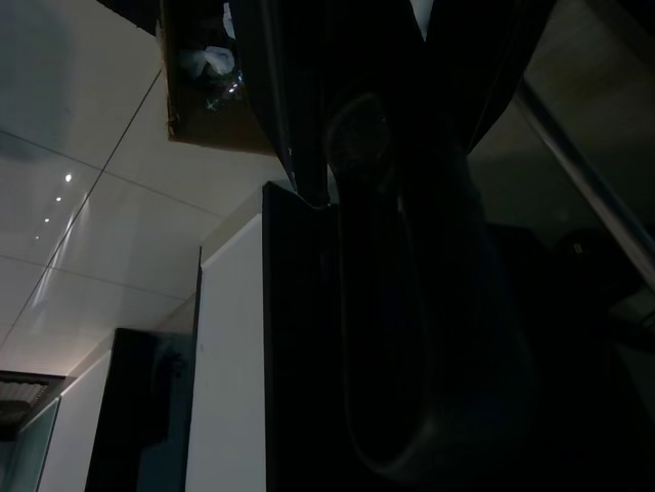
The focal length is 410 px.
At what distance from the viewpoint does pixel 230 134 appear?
78.8cm

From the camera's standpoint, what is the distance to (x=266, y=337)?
0.904 meters

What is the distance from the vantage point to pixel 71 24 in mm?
752

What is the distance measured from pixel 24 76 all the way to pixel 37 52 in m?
0.066

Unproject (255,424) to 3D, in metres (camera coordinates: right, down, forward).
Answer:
(-0.154, 0.365, 0.859)

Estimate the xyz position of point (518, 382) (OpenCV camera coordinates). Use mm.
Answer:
(35, 24, 75)

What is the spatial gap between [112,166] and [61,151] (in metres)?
0.110

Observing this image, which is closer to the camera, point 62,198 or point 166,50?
point 166,50

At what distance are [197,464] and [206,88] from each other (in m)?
0.851

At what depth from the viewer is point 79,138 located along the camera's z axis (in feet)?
3.080

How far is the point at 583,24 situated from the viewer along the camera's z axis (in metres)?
0.853

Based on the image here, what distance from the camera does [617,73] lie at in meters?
0.945

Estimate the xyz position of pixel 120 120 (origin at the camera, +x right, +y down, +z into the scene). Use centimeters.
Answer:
(-47.1, -30.0, 91.4)

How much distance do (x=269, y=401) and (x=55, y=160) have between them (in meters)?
0.774

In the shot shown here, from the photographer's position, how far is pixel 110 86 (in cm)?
84.7

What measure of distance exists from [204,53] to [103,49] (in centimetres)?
25.0

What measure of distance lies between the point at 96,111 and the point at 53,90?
3.26 inches

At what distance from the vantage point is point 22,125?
2.937ft

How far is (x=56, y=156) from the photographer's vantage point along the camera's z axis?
0.970m

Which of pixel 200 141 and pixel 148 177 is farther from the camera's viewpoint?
pixel 148 177
